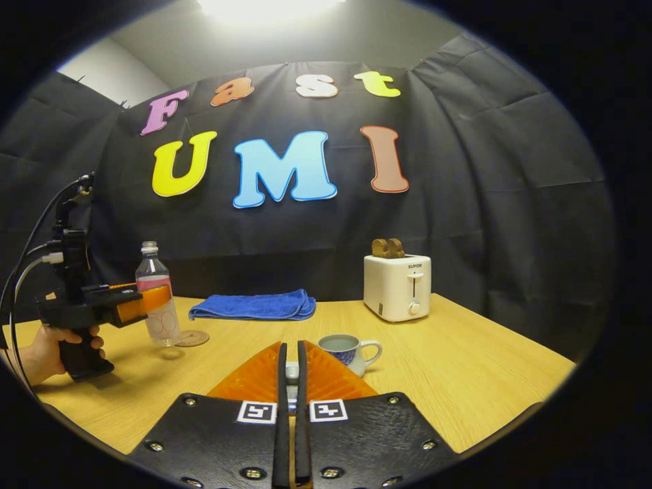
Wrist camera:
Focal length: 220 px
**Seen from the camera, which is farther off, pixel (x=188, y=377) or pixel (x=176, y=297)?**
Pixel (x=176, y=297), by depth.

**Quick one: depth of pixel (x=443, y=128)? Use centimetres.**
Approximately 70.3 cm.

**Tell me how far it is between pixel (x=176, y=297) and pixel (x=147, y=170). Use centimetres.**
Close to 62.6 cm.

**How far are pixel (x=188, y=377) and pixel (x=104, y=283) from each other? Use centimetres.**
Best guess: 79.0 cm.

